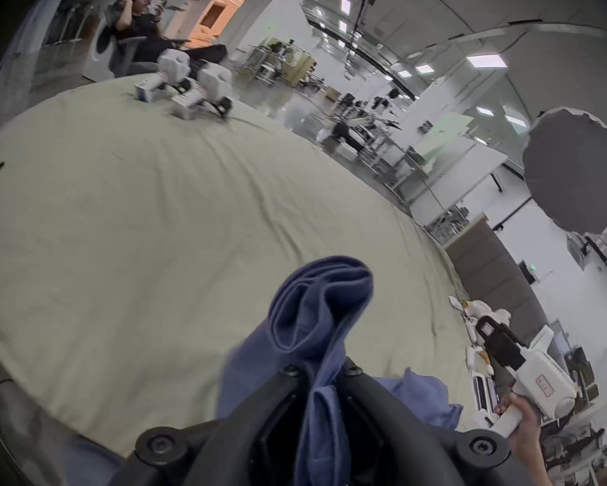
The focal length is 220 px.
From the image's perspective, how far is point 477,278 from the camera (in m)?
0.956

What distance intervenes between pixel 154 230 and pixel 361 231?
54.4 centimetres

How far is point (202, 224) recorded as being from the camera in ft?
1.081

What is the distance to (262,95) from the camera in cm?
353.1

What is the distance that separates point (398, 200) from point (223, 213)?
3767 millimetres

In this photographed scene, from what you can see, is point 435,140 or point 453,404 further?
point 435,140

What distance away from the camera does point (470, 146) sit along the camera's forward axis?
2673 mm

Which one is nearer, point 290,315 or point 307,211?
point 290,315

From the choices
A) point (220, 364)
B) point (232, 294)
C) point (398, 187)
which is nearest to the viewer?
point (220, 364)

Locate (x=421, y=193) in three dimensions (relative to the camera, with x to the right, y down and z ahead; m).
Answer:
(2.001, -0.888, 3.340)

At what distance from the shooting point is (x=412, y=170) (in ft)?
12.325

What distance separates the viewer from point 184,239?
29.1 cm

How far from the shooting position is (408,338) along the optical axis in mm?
440

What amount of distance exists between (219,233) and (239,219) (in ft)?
0.196

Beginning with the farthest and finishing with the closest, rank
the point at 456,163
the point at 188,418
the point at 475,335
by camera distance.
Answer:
the point at 456,163, the point at 475,335, the point at 188,418

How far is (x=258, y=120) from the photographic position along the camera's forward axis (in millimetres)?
806

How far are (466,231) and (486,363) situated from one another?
857 millimetres

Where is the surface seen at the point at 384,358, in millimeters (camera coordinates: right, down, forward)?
(151, 218, 356)

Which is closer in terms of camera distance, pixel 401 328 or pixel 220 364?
pixel 220 364

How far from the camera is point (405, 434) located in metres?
0.042

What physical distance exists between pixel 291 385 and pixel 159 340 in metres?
0.196

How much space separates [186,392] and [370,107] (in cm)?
440.9

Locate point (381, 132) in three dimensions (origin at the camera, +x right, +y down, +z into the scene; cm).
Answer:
(142.0, -214.2, 367.0)
